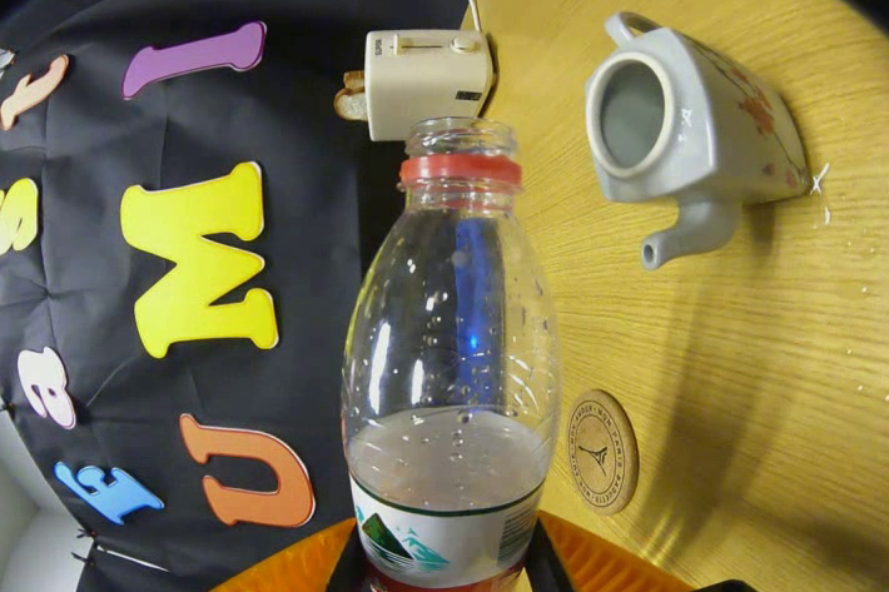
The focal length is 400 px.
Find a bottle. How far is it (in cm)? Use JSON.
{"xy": [453, 376], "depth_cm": 8.6}
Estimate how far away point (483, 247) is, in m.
0.09
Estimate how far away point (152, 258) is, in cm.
51.4
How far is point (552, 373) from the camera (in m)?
0.10
